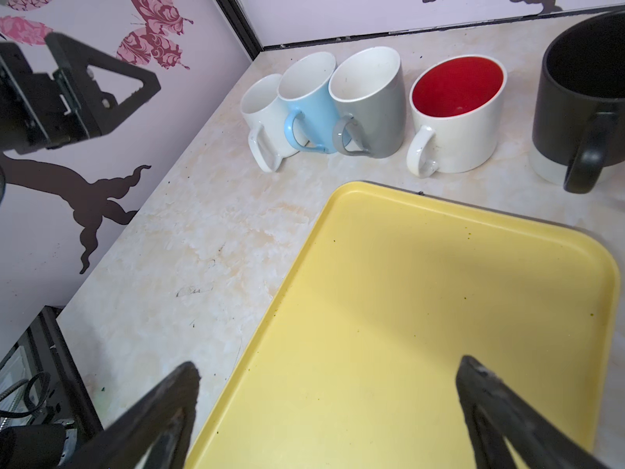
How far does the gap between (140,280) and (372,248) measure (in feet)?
1.306

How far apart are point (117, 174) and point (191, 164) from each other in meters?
0.168

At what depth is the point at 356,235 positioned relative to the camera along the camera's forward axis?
12.22 inches

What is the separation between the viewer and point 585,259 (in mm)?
203

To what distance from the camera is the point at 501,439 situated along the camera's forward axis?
0.078 metres

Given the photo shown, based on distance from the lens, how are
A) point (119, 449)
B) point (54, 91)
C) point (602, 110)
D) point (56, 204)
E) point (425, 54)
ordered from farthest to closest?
point (56, 204) > point (425, 54) > point (54, 91) > point (602, 110) > point (119, 449)

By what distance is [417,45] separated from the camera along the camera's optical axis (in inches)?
16.39

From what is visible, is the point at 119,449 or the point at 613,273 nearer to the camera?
the point at 119,449

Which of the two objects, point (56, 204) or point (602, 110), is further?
point (56, 204)

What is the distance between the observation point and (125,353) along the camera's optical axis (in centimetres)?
39.9

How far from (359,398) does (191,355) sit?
0.222m

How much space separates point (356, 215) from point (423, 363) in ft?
0.540

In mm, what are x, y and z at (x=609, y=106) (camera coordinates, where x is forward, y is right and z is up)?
(156, 192, 77)

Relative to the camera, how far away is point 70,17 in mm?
468

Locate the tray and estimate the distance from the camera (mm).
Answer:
(449, 284), 243 mm

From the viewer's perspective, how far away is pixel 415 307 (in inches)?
9.74

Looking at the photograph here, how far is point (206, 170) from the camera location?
527mm

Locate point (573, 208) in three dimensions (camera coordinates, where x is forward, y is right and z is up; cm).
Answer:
(22.5, 23.8, 2.3)
